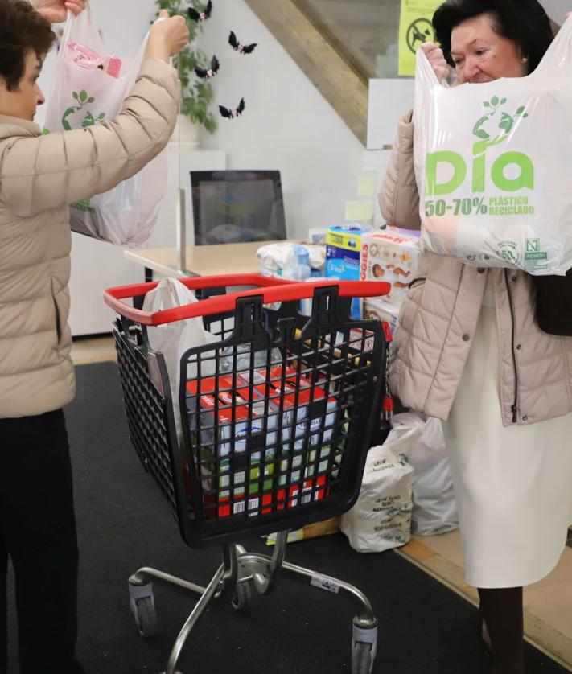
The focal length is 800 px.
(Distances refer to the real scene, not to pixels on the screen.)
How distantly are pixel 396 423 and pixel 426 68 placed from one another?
4.46ft

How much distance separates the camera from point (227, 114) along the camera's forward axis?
11.7 feet

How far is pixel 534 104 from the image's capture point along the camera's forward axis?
4.24ft

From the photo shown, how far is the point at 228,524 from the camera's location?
153 centimetres

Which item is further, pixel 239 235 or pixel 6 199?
pixel 239 235

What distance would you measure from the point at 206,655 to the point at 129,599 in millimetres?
340

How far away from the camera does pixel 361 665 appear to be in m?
1.82

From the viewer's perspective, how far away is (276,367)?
159cm

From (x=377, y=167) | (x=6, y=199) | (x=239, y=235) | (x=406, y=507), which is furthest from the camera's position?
(x=239, y=235)

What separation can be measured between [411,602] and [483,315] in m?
0.95

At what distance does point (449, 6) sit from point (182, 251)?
1.96 metres

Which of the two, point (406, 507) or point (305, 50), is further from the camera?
point (305, 50)

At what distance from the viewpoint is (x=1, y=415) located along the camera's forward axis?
140 cm

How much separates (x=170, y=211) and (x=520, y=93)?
10.7 feet

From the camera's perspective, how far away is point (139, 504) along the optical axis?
8.97ft

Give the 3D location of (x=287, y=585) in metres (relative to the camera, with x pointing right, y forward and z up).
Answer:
(0.00, 2.25, -0.70)

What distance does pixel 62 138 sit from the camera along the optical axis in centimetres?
129

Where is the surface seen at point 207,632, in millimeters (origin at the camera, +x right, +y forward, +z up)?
(-198, 2020, -744)

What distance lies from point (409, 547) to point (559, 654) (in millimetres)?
593

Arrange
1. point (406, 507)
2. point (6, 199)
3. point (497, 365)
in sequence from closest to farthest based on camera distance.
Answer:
point (6, 199)
point (497, 365)
point (406, 507)

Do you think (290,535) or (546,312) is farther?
(290,535)

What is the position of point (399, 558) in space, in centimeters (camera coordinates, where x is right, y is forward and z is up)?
(34, 238, -66)

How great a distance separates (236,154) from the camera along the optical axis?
355cm
